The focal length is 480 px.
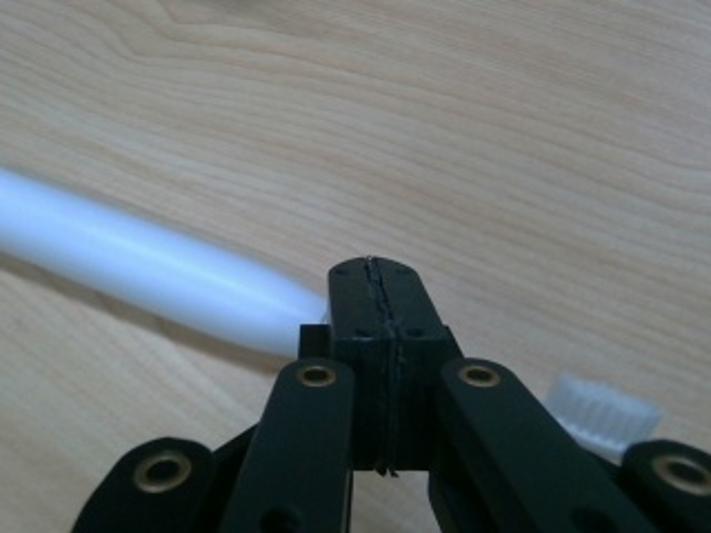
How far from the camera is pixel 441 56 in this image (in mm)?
198

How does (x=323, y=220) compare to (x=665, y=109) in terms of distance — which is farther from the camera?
(x=665, y=109)

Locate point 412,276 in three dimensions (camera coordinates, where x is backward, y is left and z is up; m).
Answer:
(-0.100, -0.011, -0.002)

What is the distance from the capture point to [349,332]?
0.079 meters

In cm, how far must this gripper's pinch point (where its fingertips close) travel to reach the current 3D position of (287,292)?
2.6

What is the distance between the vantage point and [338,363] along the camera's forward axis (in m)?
0.074

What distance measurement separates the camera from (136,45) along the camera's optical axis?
0.673 ft

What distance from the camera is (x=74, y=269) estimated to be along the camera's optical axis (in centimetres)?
14.1

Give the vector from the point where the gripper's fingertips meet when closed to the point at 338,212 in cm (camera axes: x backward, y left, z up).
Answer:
(-5.1, 0.8, 2.5)

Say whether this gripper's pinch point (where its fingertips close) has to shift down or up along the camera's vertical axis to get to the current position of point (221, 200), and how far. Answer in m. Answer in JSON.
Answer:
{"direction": "up", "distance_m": 0.029}

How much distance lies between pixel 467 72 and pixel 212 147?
0.342 feet

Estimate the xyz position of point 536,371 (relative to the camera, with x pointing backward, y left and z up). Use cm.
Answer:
(-13.8, -5.1, -3.0)

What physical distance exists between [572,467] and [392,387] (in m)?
0.029

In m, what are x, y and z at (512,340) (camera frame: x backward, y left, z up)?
(-0.142, -0.045, -0.022)

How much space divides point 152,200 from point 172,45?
83 millimetres

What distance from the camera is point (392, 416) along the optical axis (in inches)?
3.05

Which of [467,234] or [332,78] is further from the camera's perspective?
[332,78]

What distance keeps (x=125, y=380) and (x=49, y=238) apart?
48mm

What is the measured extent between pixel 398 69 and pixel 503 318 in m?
0.110

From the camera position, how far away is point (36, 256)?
0.469 ft

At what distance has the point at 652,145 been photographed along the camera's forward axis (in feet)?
0.574

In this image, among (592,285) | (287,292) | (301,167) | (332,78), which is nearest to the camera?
(287,292)

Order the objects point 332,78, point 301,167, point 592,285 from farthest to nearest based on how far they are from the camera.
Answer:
point 332,78 > point 301,167 > point 592,285

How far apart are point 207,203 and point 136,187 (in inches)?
1.11

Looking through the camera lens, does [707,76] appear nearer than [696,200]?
No

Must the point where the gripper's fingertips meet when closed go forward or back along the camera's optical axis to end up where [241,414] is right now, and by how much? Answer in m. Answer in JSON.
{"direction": "forward", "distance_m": 0.020}

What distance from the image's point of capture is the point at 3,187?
0.146 meters
